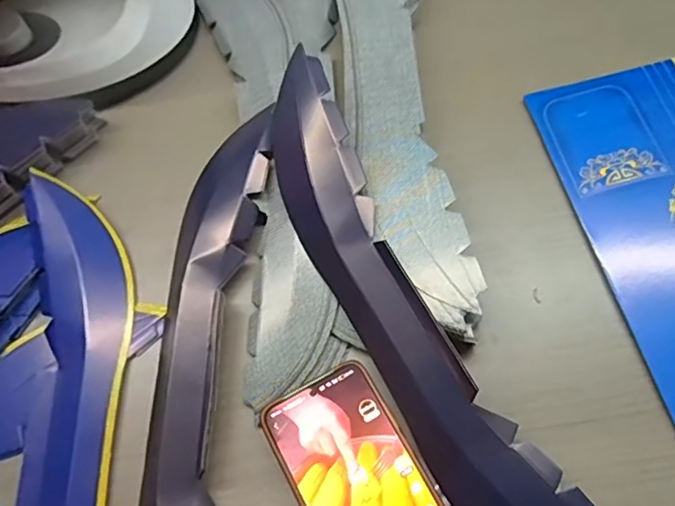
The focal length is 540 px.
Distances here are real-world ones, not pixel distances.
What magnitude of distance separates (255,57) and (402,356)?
0.283 meters

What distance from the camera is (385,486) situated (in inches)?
12.88

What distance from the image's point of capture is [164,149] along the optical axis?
466 millimetres

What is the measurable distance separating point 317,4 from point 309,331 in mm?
305

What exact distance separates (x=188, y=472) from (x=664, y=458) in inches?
12.09

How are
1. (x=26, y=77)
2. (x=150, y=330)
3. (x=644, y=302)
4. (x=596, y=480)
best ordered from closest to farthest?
(x=596, y=480) → (x=644, y=302) → (x=150, y=330) → (x=26, y=77)

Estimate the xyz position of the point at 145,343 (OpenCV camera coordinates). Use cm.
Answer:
(-13.5, 6.5, 40.3)

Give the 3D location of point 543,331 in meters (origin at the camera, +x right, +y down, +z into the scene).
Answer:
(0.148, 0.056, 0.366)

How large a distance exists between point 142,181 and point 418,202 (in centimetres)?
22.5

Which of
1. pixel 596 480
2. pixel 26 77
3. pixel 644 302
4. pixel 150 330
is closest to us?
pixel 596 480

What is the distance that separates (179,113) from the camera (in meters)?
0.479

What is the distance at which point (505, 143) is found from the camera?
432 millimetres

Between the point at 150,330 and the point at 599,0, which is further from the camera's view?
the point at 599,0

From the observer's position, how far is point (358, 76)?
43.9 cm

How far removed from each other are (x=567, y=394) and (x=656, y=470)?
2.83 inches

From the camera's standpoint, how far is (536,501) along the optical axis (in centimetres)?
30.5

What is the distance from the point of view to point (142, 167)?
1.521 feet

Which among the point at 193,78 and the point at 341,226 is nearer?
the point at 341,226

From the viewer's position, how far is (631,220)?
15.28 inches

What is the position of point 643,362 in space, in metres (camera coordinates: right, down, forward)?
(0.212, 0.076, 0.344)

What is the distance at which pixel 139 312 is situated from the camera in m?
0.412

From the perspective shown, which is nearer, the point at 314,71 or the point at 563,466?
the point at 563,466

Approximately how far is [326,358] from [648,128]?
12.54 inches
